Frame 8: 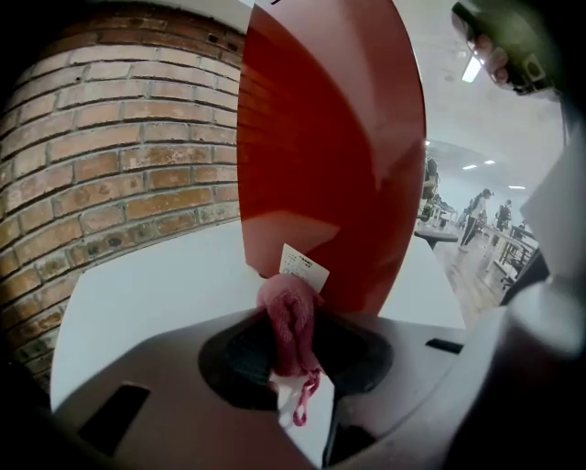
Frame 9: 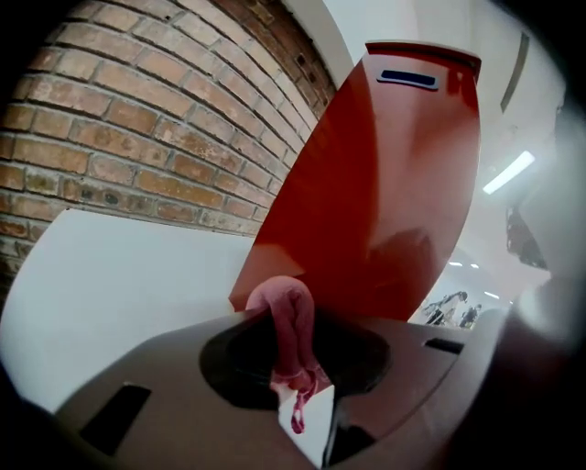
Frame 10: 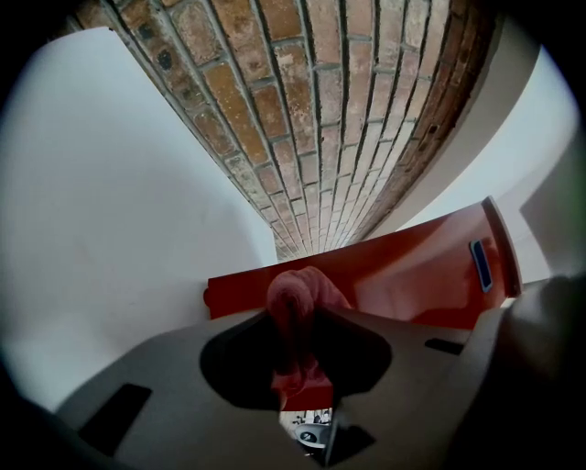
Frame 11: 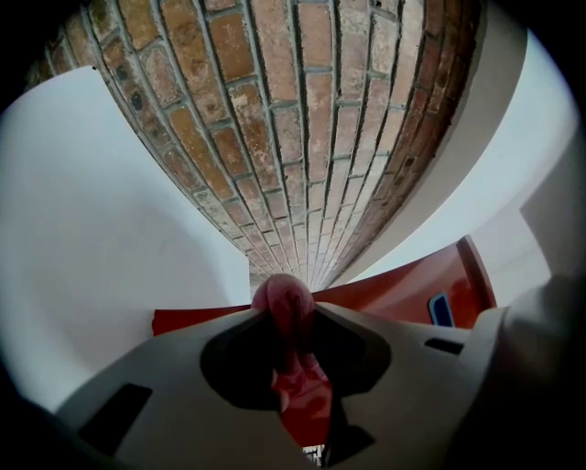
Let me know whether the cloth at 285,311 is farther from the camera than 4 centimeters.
yep
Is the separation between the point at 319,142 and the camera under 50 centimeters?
yep
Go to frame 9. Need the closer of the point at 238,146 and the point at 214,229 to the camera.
point at 238,146
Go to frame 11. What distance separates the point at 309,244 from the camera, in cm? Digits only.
66.7
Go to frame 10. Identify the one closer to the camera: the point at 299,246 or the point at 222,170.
point at 222,170
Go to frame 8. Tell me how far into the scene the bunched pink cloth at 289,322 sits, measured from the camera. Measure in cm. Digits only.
8.2
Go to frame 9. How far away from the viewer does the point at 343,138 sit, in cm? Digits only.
12.7
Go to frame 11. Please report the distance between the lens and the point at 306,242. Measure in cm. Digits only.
64.5
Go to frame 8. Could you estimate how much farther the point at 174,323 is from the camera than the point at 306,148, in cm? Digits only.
2.0
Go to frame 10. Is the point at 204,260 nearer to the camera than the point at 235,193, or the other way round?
point at 204,260
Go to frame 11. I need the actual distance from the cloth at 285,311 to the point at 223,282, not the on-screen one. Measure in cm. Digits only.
40.7
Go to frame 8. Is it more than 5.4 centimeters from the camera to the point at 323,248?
yep
